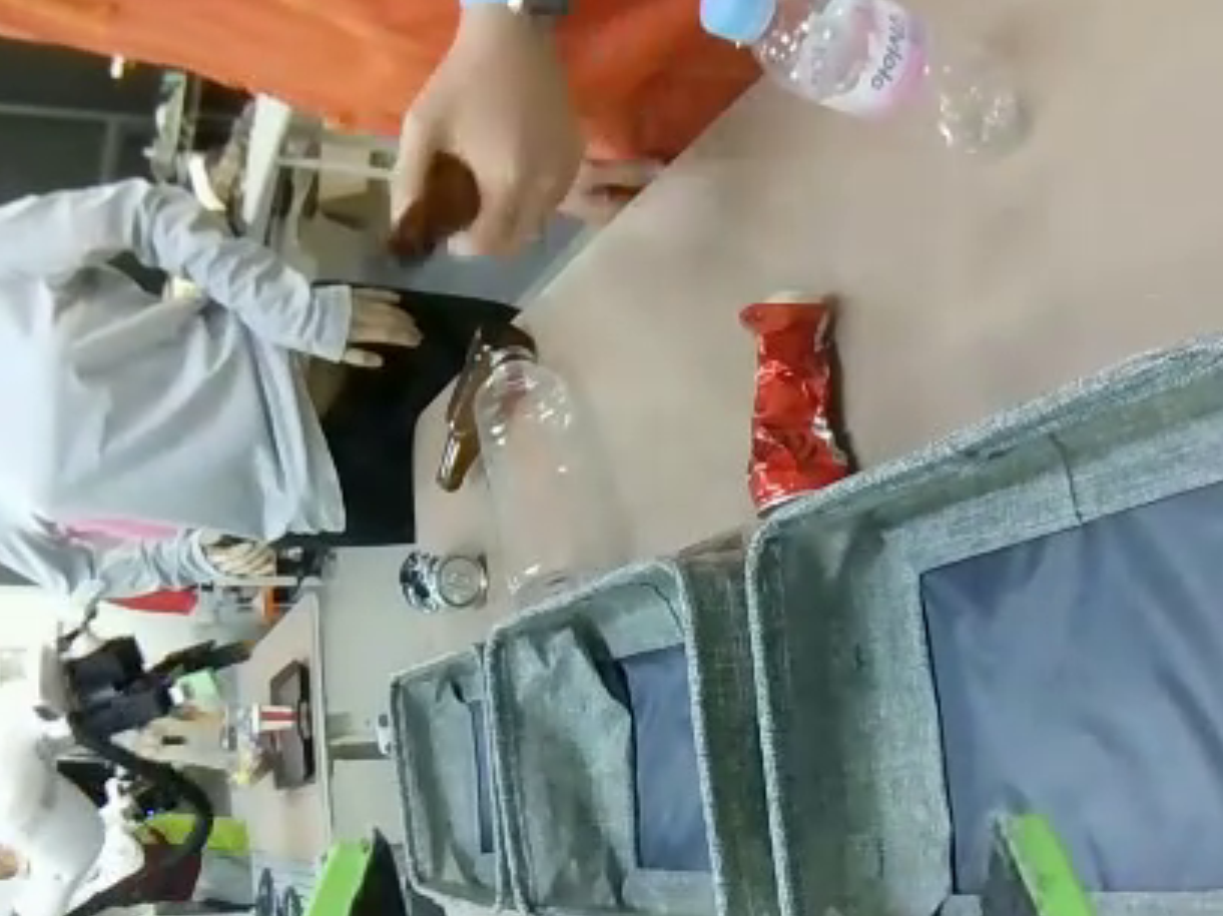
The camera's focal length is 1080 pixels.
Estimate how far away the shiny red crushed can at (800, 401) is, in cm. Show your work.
Actual span ≈ 4.6 cm
Endpoints: (754, 404), (835, 400)
Span in the image = √((835 - 754)² + (404 - 400)²) = 81 px
Distance = focal length × actual span / span in the image = 1080 × 4.6 / 81 = 61.3 cm
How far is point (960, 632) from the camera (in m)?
0.509
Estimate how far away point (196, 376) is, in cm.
111.8
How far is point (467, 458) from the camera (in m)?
1.073
